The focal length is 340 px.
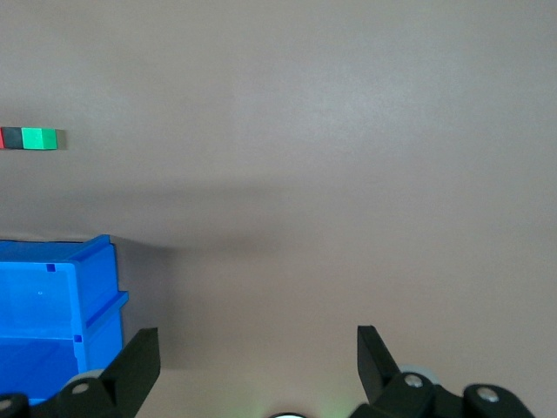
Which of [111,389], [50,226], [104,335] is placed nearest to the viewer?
[111,389]

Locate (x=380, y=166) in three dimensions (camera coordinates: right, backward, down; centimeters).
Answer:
(17.4, -58.5, -7.6)

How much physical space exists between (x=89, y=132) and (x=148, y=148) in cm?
11.1

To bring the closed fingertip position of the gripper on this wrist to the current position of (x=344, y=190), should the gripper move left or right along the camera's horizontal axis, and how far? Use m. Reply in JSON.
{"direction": "right", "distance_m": 0.123}

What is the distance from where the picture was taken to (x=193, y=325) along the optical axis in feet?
2.20

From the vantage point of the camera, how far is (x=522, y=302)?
626mm

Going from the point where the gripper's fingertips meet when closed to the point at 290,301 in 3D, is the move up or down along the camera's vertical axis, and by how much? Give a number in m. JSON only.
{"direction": "down", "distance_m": 0.116}

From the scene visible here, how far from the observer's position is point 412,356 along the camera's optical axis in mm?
662

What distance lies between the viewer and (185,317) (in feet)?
2.19

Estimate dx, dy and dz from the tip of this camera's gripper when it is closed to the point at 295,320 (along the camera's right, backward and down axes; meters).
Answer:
(0.040, -0.493, 0.154)

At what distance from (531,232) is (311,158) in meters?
0.42

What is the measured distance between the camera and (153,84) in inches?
22.60

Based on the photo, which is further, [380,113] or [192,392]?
[192,392]

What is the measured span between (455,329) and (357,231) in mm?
278

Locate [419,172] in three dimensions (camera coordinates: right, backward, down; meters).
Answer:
(0.240, -0.583, -0.065)

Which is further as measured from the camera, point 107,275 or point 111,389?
point 107,275

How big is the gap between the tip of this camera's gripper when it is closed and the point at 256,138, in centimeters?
46.1

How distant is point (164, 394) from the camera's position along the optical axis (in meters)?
0.71

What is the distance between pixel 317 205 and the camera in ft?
1.99

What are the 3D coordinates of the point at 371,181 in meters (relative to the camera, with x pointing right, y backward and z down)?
(0.159, -0.591, -0.051)

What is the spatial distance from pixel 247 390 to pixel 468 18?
79.0 centimetres

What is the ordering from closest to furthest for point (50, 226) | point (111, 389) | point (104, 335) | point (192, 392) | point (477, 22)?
1. point (111, 389)
2. point (477, 22)
3. point (104, 335)
4. point (50, 226)
5. point (192, 392)

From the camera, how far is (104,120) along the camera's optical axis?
23.31 inches

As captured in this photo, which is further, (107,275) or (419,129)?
(107,275)

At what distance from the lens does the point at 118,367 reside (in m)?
0.12

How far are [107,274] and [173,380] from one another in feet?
0.90

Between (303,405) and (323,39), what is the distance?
70.3cm
